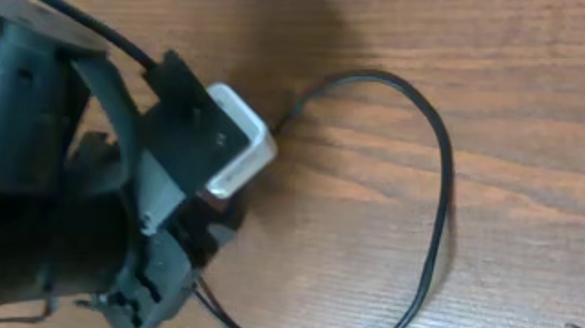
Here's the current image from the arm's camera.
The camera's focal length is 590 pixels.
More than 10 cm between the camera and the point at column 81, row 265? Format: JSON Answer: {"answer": true}
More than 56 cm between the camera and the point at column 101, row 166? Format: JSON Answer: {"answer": false}
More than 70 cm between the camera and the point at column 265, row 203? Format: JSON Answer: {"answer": false}
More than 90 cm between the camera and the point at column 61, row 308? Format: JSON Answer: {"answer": false}
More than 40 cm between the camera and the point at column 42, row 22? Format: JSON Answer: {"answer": false}
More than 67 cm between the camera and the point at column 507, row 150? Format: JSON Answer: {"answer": false}
